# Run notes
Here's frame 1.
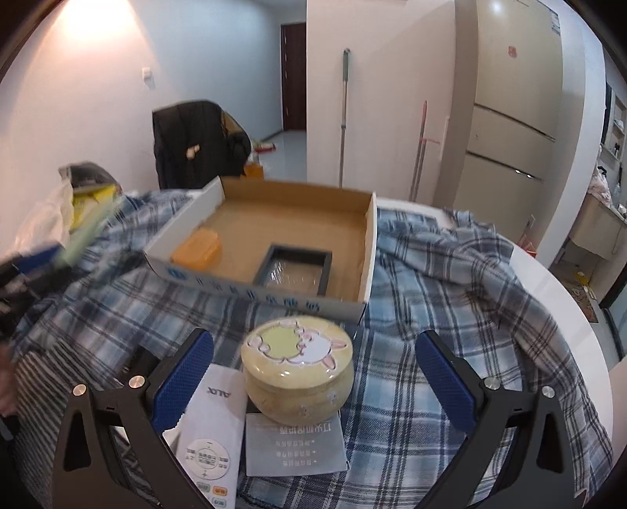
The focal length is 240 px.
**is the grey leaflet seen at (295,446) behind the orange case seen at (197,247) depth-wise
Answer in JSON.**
{"estimate": false}

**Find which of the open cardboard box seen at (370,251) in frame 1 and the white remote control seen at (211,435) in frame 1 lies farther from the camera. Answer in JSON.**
{"estimate": "open cardboard box"}

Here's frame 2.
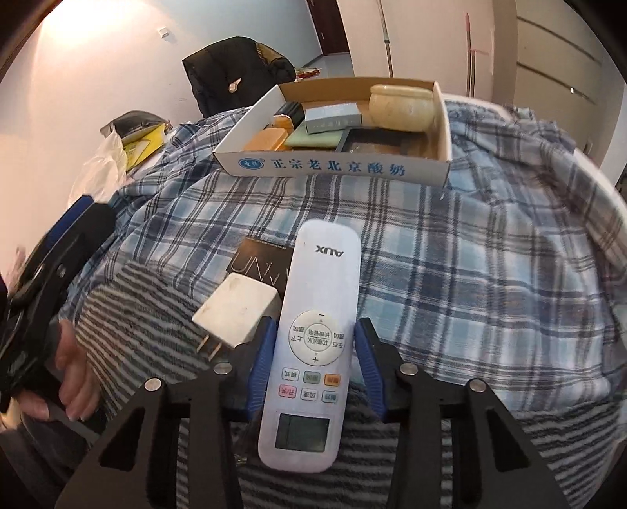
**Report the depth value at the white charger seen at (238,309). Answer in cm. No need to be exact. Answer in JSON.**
{"estimate_cm": 15}

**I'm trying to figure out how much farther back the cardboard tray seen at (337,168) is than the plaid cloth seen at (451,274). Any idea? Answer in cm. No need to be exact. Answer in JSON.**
{"estimate_cm": 5}

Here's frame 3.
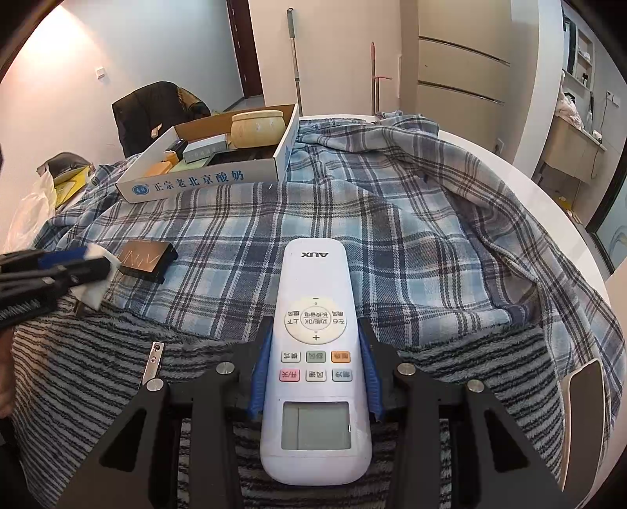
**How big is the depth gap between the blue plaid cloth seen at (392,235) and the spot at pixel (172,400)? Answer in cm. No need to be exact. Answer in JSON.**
{"estimate_cm": 13}

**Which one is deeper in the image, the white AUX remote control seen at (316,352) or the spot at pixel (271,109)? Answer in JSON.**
{"estimate": "spot at pixel (271,109)"}

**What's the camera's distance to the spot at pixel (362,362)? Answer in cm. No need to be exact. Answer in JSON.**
{"estimate_cm": 9}

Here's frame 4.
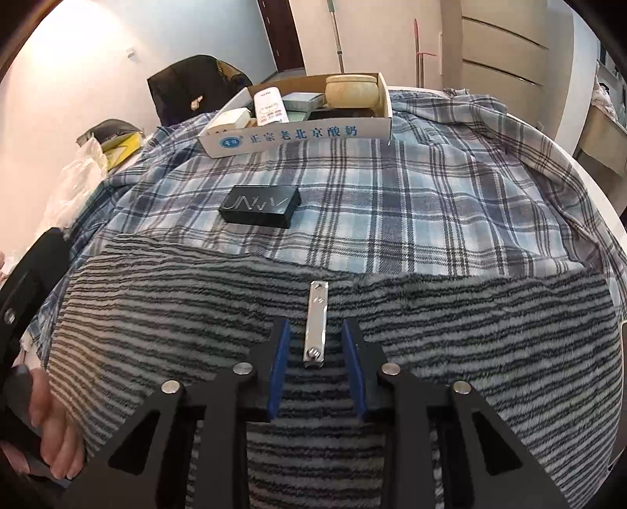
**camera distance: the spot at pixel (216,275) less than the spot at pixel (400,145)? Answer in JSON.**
{"estimate": true}

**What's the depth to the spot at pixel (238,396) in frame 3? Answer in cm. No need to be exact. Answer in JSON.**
{"estimate_cm": 7}

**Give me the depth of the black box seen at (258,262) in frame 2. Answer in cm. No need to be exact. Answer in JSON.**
{"estimate_cm": 17}

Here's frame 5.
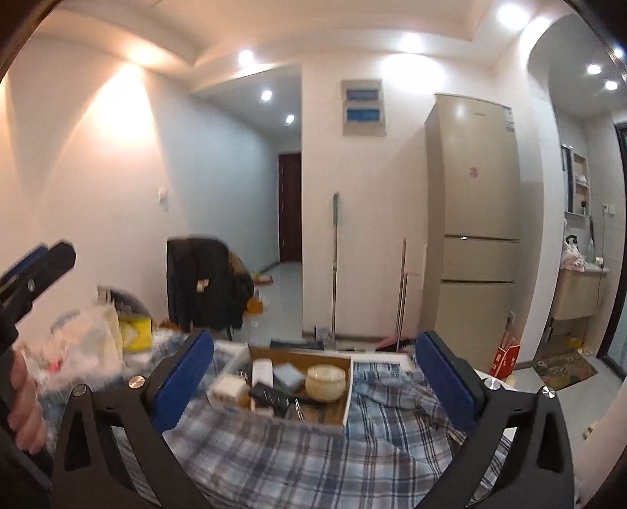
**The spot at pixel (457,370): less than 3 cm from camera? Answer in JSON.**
{"estimate": false}

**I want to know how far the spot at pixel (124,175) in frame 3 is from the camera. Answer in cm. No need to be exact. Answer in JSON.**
{"estimate_cm": 25}

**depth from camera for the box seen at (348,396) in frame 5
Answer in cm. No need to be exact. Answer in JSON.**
{"estimate_cm": 36}

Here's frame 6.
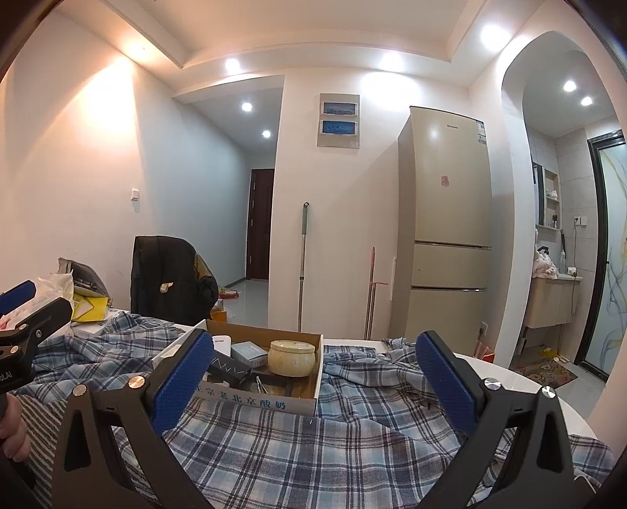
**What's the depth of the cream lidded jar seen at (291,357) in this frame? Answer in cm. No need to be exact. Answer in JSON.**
{"estimate_cm": 32}

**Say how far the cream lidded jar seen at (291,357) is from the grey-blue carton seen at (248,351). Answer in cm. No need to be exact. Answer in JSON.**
{"estimate_cm": 9}

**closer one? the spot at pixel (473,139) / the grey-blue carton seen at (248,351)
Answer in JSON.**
{"estimate": "grey-blue carton seen at (248,351)"}

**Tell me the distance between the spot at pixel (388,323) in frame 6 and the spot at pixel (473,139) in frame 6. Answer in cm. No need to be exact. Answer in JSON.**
{"estimate_cm": 143}

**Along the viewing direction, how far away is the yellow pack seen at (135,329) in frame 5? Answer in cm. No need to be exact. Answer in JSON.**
{"estimate_cm": 53}

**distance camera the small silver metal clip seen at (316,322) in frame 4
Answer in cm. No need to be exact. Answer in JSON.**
{"estimate_cm": 12}

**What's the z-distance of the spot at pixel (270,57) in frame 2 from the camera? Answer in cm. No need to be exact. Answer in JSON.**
{"estimate_cm": 101}

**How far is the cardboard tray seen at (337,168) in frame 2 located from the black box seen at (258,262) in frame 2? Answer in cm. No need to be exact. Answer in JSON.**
{"estimate_cm": 11}

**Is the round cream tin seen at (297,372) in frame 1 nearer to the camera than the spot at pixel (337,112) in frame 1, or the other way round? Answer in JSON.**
{"estimate": "round cream tin seen at (297,372) in frame 1"}

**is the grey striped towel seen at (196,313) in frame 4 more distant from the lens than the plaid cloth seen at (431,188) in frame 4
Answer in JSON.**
{"estimate": false}

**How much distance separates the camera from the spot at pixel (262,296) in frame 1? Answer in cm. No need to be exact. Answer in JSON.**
{"estimate_cm": 20}

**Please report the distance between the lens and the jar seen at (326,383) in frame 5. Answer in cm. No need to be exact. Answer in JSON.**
{"estimate_cm": 37}

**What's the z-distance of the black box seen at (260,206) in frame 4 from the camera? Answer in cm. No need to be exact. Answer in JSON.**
{"estimate_cm": 19}

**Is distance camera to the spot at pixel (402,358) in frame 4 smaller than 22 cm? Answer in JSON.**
{"estimate": true}

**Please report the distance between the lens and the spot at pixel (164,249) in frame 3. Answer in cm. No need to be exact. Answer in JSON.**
{"estimate_cm": 18}

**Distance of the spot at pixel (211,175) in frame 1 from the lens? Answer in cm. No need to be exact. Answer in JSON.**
{"estimate_cm": 131}

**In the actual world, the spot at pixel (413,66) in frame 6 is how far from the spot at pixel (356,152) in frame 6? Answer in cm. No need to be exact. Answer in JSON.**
{"estimate_cm": 102}

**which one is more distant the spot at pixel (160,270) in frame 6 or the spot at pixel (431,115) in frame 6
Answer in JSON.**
{"estimate": "spot at pixel (160,270) in frame 6"}

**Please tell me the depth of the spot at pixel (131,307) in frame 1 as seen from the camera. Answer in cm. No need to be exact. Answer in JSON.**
{"estimate_cm": 22}

